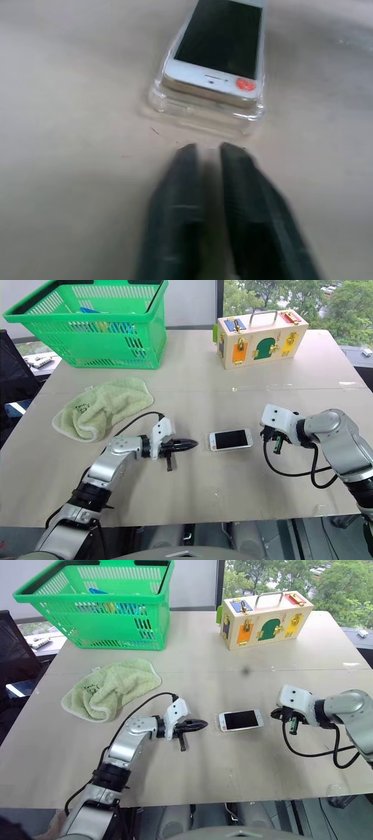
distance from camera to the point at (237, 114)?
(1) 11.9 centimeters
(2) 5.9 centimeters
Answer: 1
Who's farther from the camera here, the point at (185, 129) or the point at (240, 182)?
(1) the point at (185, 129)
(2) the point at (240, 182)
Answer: 1
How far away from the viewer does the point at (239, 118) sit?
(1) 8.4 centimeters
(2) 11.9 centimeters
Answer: 2
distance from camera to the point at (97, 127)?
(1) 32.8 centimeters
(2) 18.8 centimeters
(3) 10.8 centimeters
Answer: 3
